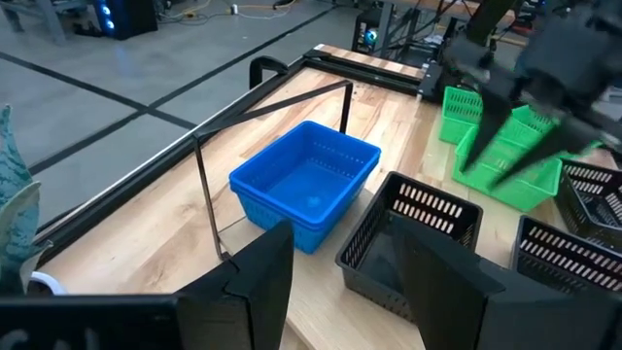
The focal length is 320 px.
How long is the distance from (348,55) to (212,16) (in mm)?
3402

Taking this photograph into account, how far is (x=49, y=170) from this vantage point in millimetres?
1600

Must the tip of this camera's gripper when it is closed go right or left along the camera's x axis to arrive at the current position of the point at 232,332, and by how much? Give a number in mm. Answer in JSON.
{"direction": "left", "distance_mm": 23}

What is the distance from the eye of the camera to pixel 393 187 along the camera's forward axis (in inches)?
15.48

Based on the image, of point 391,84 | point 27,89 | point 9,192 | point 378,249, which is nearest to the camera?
point 9,192

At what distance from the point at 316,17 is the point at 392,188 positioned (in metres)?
4.033

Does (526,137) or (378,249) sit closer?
(378,249)

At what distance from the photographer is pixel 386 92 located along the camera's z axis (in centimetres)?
77.4

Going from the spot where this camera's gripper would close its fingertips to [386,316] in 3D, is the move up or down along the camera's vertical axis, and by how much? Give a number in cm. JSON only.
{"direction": "down", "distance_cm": 11.7}

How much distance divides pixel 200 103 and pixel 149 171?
1901mm

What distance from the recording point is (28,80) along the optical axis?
2.249m

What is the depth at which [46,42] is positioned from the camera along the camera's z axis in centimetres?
274.8

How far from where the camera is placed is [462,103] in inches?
28.07

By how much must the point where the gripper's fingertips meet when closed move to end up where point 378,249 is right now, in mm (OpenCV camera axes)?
(65, 64, 257)

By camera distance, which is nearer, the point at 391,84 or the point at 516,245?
the point at 516,245

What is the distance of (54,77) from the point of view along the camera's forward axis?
231.7cm

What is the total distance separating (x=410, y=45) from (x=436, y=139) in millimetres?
2528

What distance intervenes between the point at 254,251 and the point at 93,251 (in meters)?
0.395

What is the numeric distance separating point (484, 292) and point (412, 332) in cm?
27.8

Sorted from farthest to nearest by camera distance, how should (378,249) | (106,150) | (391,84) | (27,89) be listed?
(27,89) → (106,150) → (391,84) → (378,249)

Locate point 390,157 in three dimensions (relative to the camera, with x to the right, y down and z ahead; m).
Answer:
(0.138, -0.036, 0.574)

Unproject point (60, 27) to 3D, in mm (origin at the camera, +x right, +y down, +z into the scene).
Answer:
(-2241, -1327, 2753)

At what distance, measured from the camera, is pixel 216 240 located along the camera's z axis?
36.4 cm

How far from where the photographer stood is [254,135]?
1.931 ft

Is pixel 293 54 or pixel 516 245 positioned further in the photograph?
pixel 293 54

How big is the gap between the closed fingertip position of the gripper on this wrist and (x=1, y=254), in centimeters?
22.1

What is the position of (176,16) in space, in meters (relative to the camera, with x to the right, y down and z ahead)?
(-1.498, -1.759, 3.392)
